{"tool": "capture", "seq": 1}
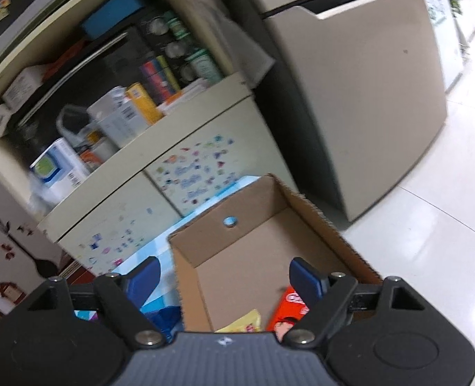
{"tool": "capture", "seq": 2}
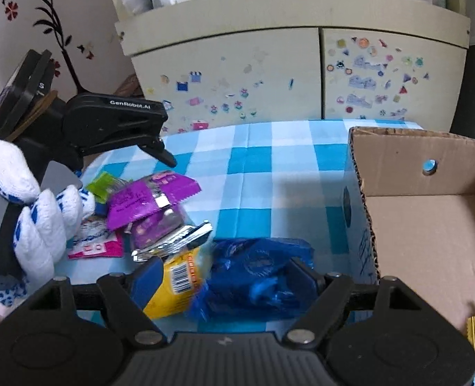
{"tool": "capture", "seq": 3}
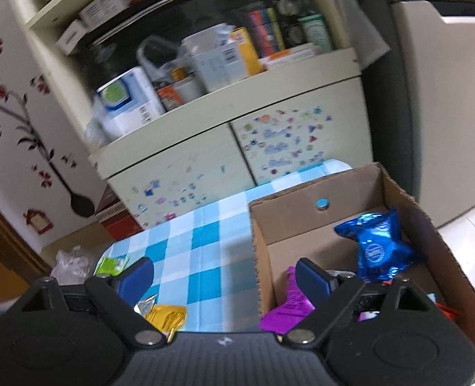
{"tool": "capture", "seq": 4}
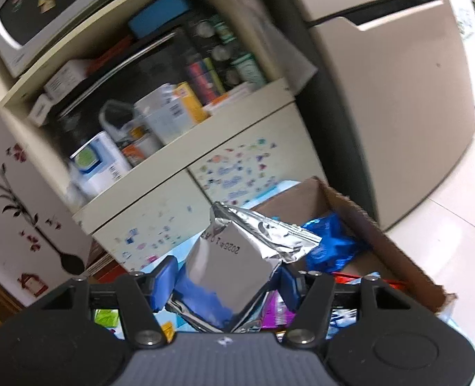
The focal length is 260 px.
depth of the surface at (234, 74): 0.528 metres.
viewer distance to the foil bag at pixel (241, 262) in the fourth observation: 0.122 metres.
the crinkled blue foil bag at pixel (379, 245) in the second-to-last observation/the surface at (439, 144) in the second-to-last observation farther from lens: The surface at (439, 144) in the second-to-last observation.
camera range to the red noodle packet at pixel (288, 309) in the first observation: 0.239 metres.
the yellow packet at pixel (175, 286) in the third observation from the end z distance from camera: 0.187 metres.
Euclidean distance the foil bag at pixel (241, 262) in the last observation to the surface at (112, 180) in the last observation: 0.457 metres.
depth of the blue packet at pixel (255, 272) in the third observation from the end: 0.158 metres.
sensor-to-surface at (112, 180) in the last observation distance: 0.492 metres.
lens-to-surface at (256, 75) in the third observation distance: 0.396 metres.
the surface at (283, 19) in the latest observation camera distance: 0.447 metres.
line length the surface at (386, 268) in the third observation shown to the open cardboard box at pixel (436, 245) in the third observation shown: 0.060 metres.
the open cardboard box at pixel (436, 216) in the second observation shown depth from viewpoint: 0.200 metres.
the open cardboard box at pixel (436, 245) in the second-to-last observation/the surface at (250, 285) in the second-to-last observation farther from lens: The surface at (250, 285) in the second-to-last observation.
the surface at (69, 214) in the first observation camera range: 0.448 metres.
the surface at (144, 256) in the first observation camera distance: 0.510 metres.
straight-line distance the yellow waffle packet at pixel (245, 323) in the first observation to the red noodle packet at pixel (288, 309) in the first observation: 0.068 metres.
